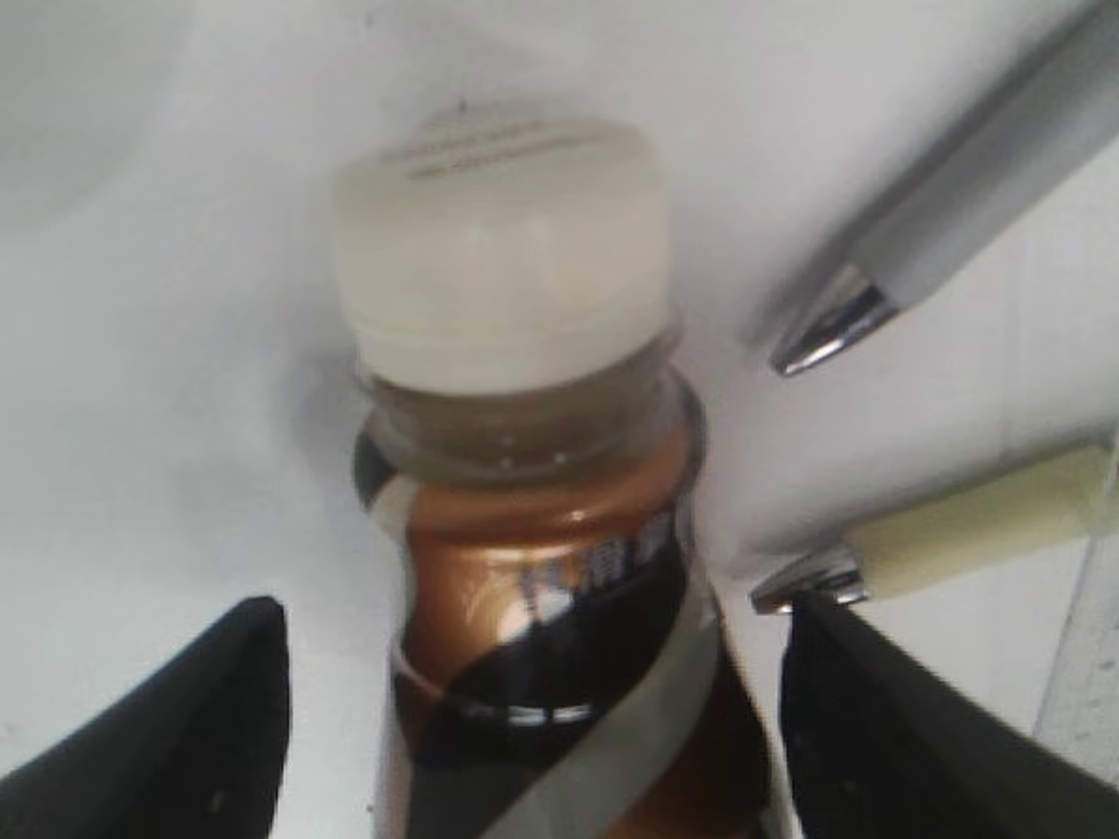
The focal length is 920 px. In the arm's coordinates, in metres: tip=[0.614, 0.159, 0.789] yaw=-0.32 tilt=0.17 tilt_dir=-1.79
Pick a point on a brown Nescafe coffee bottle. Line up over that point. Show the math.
Brown Nescafe coffee bottle: at (579, 759)
Spot straight below the gripper: (537, 664)
Gap right in the image ≈ 0.004 m
Gap up in the image ≈ 0.011 m (measured parallel to the ground, though from here the point appears below the landing spot)
Image right, in the arm's axes = (cos(yaw), sin(yaw)) = (cos(-0.32), sin(-0.32)) = (0.949, -0.315)
Image up, in the arm's axes = (-sin(yaw), cos(yaw)) = (0.315, 0.949)
Move = gap right × image right + gap up × image up = 0.004 × (0.949, -0.315) + 0.011 × (0.315, 0.949) = (0.007, 0.009) m
Target = tip + move = (0.614, 0.159) + (0.007, 0.009) = (0.621, 0.168) m
Length of the move = √(0.007² + 0.009²) = 0.011 m
Lined up already (within 0.02 m)? 0.011 < 0.02, so yes
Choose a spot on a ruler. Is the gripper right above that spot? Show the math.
Ruler: at (1078, 712)
Spot straight below the gripper: (537, 664)
Gap right in the image ≈ 0.094 m
Gap up in the image ≈ -0.034 m
Image right, in the arm's axes = (cos(yaw), sin(yaw)) = (cos(-0.32), sin(-0.32)) = (0.949, -0.315)
Image up, in the arm's axes = (-sin(yaw), cos(yaw)) = (0.315, 0.949)
Move = gap right × image right + gap up × image up = 0.094 × (0.949, -0.315) + (-0.034) × (0.315, 0.949) = (0.078, -0.062) m
Target = tip + move = (0.614, 0.159) + (0.078, -0.062) = (0.692, 0.097) m
Length of the move = √(0.078² + (-0.062)²) = 0.100 m
Lined up (within 0.02 m)? 0.100 ≥ 0.02, so no
